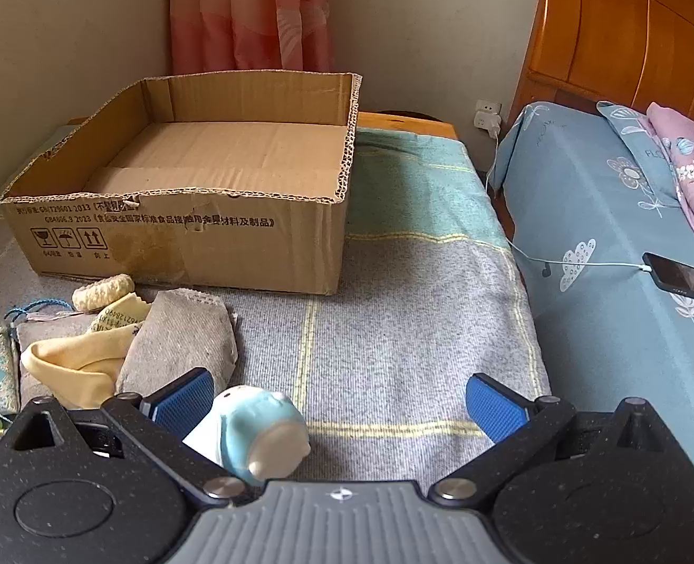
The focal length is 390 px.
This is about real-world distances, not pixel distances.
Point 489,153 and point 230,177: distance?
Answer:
119.2 centimetres
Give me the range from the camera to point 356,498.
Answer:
5.5 centimetres
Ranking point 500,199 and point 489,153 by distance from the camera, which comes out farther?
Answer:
Point 489,153
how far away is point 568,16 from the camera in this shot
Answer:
75.8 centimetres
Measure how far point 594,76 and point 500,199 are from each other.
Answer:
49.1 centimetres
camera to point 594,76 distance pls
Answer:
84.8 centimetres
